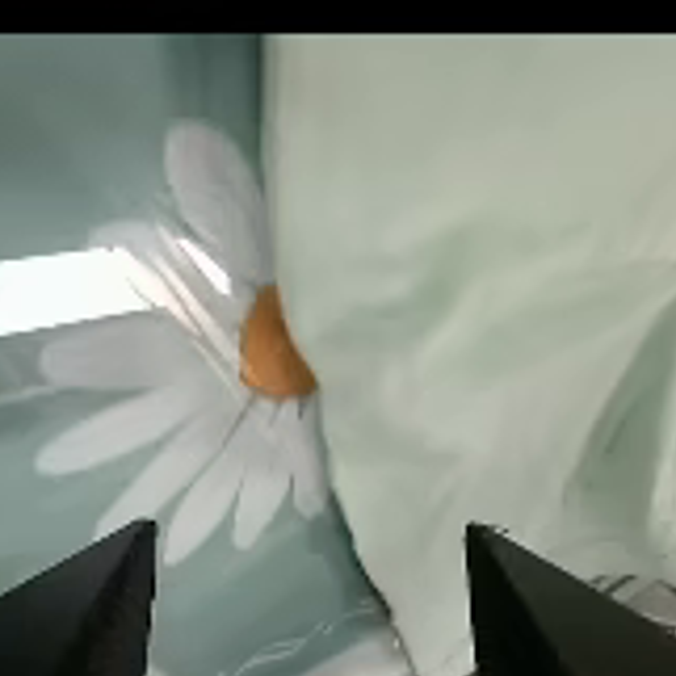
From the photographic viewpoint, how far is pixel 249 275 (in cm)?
18.6

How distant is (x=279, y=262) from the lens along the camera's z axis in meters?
0.189

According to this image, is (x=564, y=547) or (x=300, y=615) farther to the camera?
(x=564, y=547)

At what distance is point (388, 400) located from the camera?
241 mm

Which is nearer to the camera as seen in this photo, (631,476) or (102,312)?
(102,312)

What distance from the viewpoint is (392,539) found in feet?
0.912

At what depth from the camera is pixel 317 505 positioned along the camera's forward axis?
244mm

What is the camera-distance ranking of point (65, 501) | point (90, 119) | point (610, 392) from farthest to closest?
point (610, 392)
point (65, 501)
point (90, 119)

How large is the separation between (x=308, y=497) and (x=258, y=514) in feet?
0.053

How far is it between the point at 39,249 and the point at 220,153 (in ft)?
0.112

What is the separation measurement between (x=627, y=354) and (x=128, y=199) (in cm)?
20.6

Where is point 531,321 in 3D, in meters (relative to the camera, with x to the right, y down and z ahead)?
(0.051, -0.004, 0.267)

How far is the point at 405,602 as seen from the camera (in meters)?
0.308

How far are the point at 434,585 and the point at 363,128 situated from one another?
0.575ft

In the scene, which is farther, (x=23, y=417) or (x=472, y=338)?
(x=472, y=338)

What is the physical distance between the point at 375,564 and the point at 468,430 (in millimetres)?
46

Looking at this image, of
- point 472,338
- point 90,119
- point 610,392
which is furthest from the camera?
point 610,392

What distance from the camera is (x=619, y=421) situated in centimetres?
34.7

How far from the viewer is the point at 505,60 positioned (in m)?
0.205

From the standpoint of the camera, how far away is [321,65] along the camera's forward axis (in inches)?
6.80

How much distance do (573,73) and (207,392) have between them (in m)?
0.105

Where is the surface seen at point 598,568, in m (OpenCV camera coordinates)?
(0.110, 0.098, 0.424)

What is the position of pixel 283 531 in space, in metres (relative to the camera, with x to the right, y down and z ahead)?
(-0.013, 0.046, 0.240)
